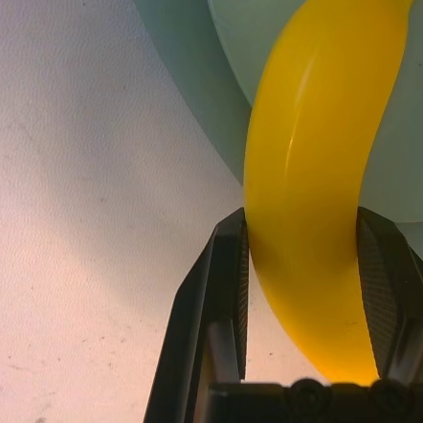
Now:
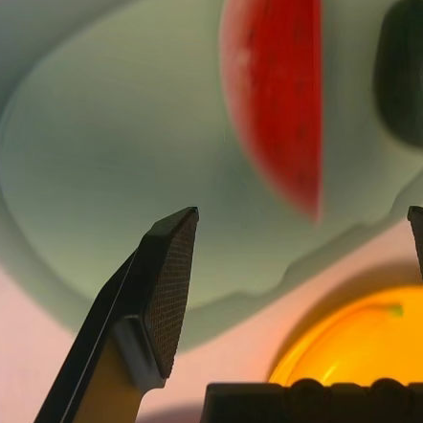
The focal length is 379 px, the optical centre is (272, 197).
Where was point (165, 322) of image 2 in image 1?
on the gripper
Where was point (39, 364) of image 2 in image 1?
hidden
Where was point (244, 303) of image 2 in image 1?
out of view
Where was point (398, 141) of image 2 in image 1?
out of view
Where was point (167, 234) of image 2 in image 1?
on the gripper
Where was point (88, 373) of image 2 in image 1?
on the gripper
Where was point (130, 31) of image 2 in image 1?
out of view
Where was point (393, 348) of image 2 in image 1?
out of view
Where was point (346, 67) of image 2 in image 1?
out of view
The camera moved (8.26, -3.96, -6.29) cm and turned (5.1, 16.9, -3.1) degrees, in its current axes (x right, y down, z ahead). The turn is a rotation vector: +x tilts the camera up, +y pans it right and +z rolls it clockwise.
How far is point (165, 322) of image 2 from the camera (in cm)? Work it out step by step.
Match in image 1: it moves with the camera, so can't triangulate
Estimated depth ~ 9.2 cm
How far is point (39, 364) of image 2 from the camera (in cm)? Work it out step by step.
Match in image 1: hidden, so can't triangulate
Estimated depth ~ 21.0 cm
